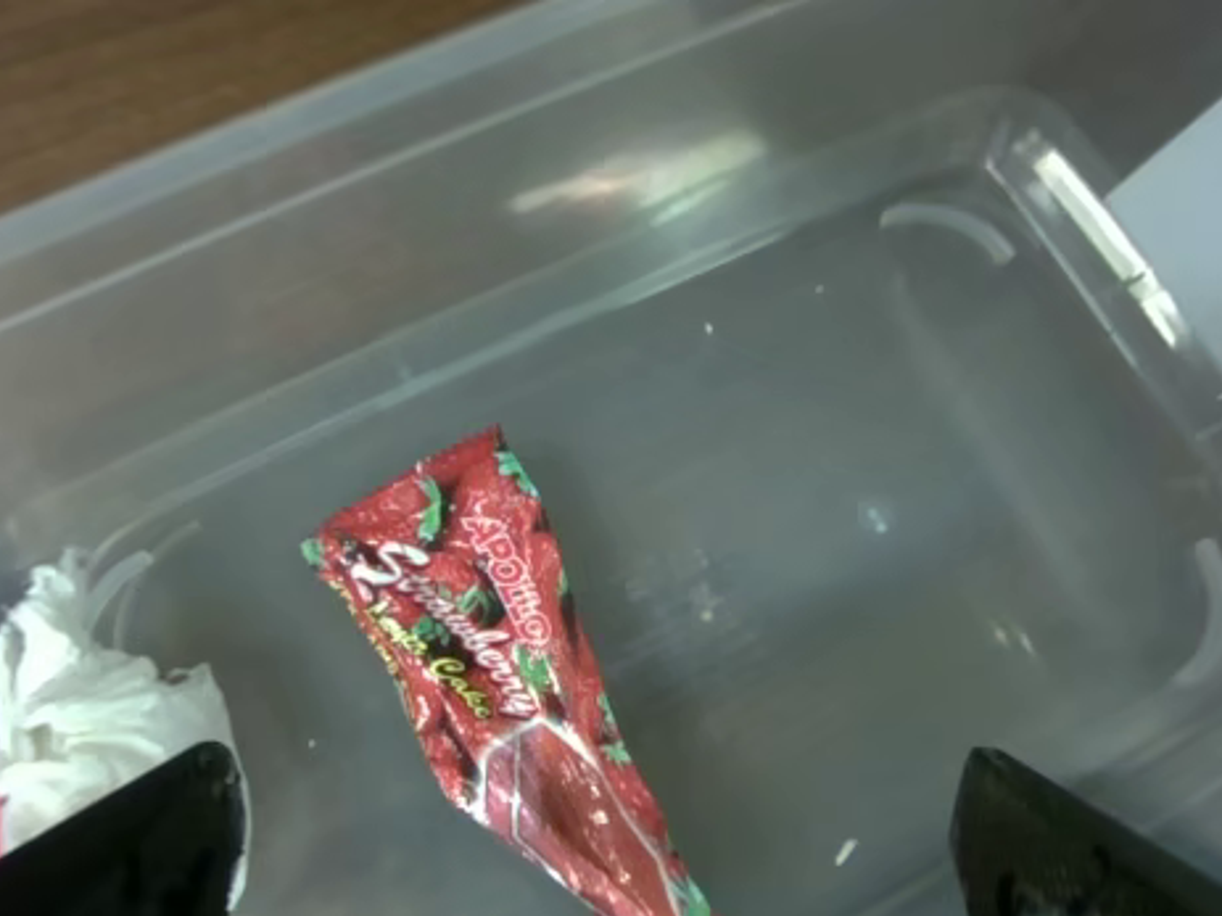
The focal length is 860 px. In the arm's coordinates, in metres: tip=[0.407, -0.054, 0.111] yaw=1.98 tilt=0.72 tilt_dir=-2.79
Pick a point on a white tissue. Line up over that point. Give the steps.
White tissue: pixel (77, 714)
Spot straight below the gripper: (574, 755)
Offset right in the picture ≈ -0.104 m
Offset up in the picture ≈ 0.008 m
Picture right, in the arm's axes = (cos(yaw), sin(yaw)) = (cos(1.98), sin(1.98)) = (-0.398, 0.917)
Picture up, in the arm's axes = (-sin(yaw), cos(yaw)) = (-0.917, -0.398)
Move = offset right × picture right + offset up × picture up = -0.104 × (-0.398, 0.917) + 0.008 × (-0.917, -0.398) = (0.034, -0.099) m
Goal = tip + move = (0.407, -0.054) + (0.034, -0.099) = (0.441, -0.153) m
Length of the move = √(0.034² + (-0.099)²) = 0.105 m
Lined up before moving (within 0.02 m)? 0.105 ≥ 0.02, so no
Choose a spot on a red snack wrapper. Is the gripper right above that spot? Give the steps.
Red snack wrapper: pixel (513, 700)
Spot straight below the gripper: (574, 755)
Offset right in the picture ≈ -0.014 m
Offset up in the picture ≈ 0.013 m
Picture right, in the arm's axes = (cos(yaw), sin(yaw)) = (cos(1.98), sin(1.98)) = (-0.398, 0.917)
Picture up, in the arm's axes = (-sin(yaw), cos(yaw)) = (-0.917, -0.398)
Move = offset right × picture right + offset up × picture up = -0.014 × (-0.398, 0.917) + 0.013 × (-0.917, -0.398) = (-0.006, -0.018) m
Goal = tip + move = (0.407, -0.054) + (-0.006, -0.018) = (0.401, -0.072) m
Length of the move = √((-0.006)² + (-0.018)²) = 0.019 m
Lined up (within 0.02 m)? 0.019 < 0.02, so yes
